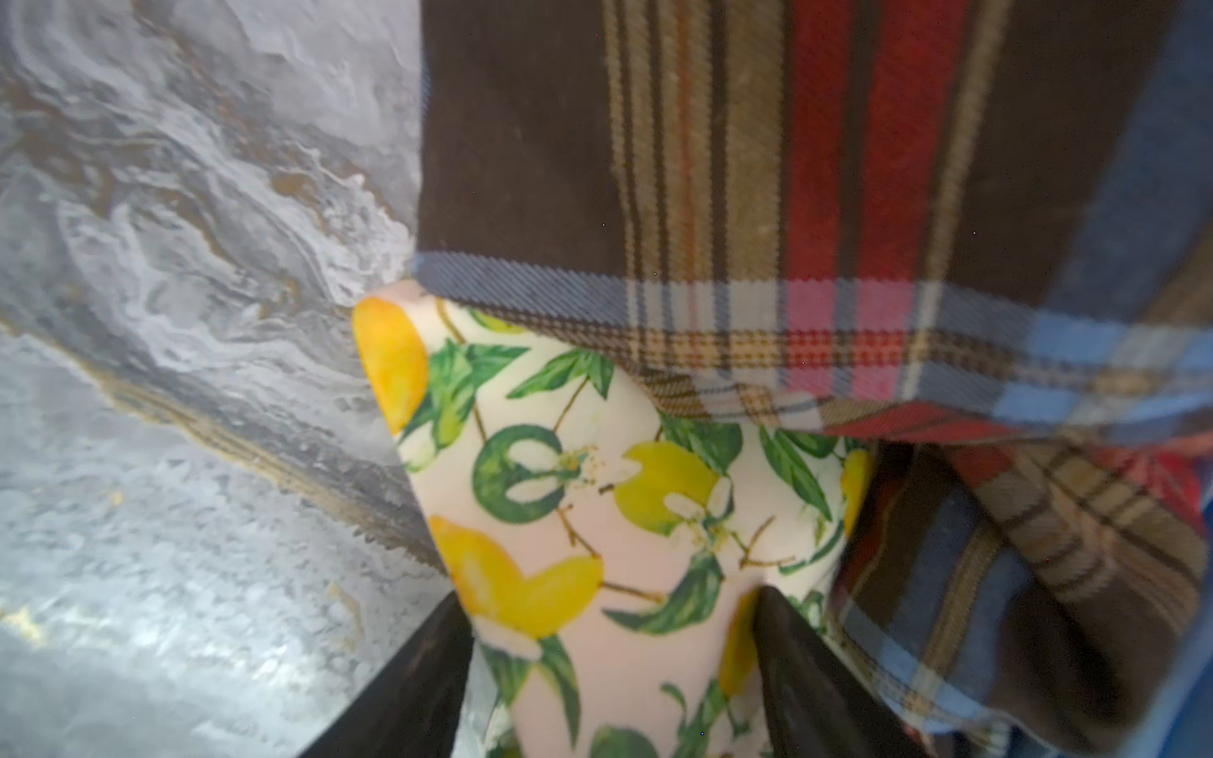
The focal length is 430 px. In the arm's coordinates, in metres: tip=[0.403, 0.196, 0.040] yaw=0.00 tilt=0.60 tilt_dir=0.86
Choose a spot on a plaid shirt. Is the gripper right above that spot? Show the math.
Plaid shirt: pixel (820, 196)
Going straight down, the gripper lands at: (605, 612)
Gap right in the picture ≈ 0.010 m
Gap up in the picture ≈ 0.072 m
Picture right, in the arm's axes = (cos(yaw), sin(yaw)) = (cos(0.00), sin(0.00)) = (1.000, 0.000)
Picture up, in the arm's axes = (-sin(yaw), cos(yaw)) = (0.000, 1.000)
Move = gap right × picture right + gap up × picture up = 0.010 × (1.000, 0.000) + 0.072 × (0.000, 1.000) = (0.010, 0.072) m
Goal = tip + move = (0.403, 0.196) + (0.010, 0.072) = (0.413, 0.268) m
Length of the move = √(0.010² + 0.072²) = 0.073 m
Lined up (within 0.02 m)? 0.073 ≥ 0.02, so no
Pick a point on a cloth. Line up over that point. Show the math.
Cloth: pixel (624, 491)
Going straight down, the gripper lands at: (605, 612)
Gap right in the picture ≈ 0.003 m
Gap up in the picture ≈ 0.026 m
Picture right, in the arm's axes = (cos(yaw), sin(yaw)) = (cos(0.00), sin(0.00)) = (1.000, 0.000)
Picture up, in the arm's axes = (-sin(yaw), cos(yaw)) = (0.000, 1.000)
Move = gap right × picture right + gap up × picture up = 0.003 × (1.000, 0.000) + 0.026 × (0.000, 1.000) = (0.003, 0.026) m
Goal = tip + move = (0.403, 0.196) + (0.003, 0.026) = (0.406, 0.222) m
Length of the move = √(0.003² + 0.026²) = 0.026 m
Lined up before moving (within 0.02 m)? 0.026 ≥ 0.02, so no
